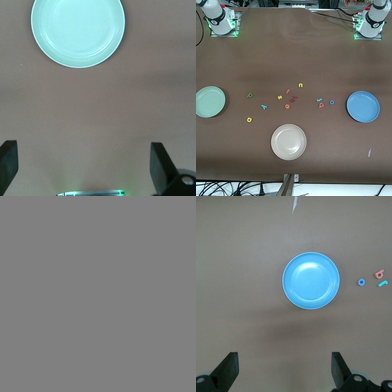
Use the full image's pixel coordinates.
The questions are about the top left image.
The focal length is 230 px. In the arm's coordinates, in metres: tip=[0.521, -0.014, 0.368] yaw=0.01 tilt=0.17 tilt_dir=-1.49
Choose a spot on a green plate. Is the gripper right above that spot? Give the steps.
Green plate: pixel (78, 20)
Spot straight below the gripper: (92, 46)
Error right in the picture ≈ -0.029 m
Error up in the picture ≈ 0.057 m
Picture right, in the arm's axes = (cos(yaw), sin(yaw)) = (cos(0.01), sin(0.01)) = (1.000, 0.010)
Picture up, in the arm's axes = (-sin(yaw), cos(yaw)) = (-0.010, 1.000)
Move = error right × picture right + error up × picture up = -0.029 × (1.000, 0.010) + 0.057 × (-0.010, 1.000) = (-0.030, 0.057) m
Goal = tip + move = (0.521, -0.014) + (-0.030, 0.057) = (0.491, 0.043) m
Distance to move = √((-0.030)² + 0.057²) = 0.064 m
Lined up (within 0.02 m)? 0.064 ≥ 0.02, so no
